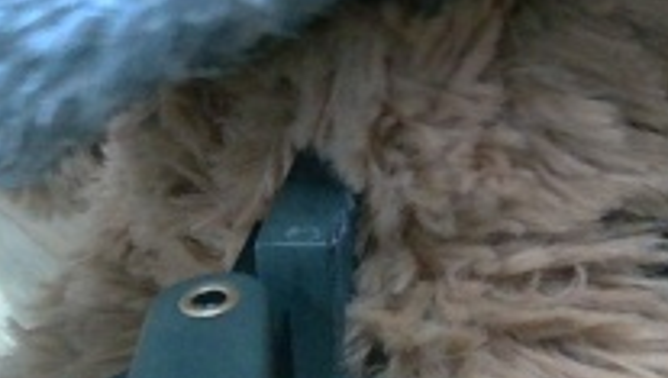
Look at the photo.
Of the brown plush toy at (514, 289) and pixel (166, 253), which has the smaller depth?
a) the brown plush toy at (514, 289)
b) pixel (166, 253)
a
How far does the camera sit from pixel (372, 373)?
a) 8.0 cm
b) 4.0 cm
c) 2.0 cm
a
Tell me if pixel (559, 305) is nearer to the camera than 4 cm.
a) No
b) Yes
a
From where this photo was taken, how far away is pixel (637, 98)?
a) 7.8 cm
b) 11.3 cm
a
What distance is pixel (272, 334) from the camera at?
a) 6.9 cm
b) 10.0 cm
a
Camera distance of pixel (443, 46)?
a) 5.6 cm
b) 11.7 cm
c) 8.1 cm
c
